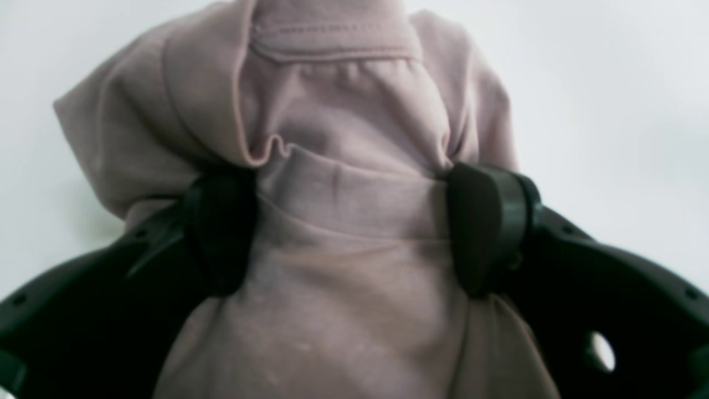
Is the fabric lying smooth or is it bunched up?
Bunched up
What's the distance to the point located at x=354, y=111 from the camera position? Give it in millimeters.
About 85 mm.
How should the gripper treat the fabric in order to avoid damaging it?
Grip gently and avoid tugging sharply
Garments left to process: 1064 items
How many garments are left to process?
There are 1064 items left to process.
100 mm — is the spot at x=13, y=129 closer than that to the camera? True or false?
False.
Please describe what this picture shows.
Two dark gripper fingers are holding a bunched piece of dusty pinkish-grey fabric with stitched seams against a plain pale background.
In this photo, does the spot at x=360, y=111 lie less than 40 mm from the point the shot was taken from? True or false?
False.
